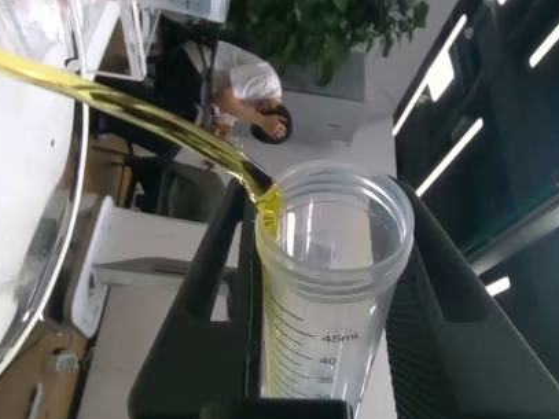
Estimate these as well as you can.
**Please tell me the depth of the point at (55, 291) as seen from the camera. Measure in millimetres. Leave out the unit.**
1747

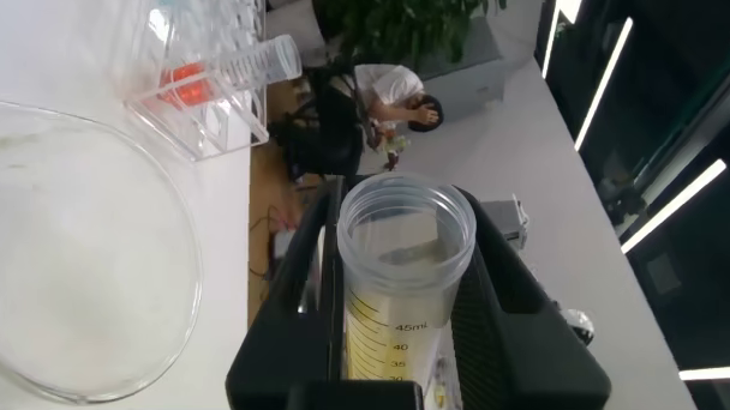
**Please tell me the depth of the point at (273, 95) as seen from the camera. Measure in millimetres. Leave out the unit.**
2783

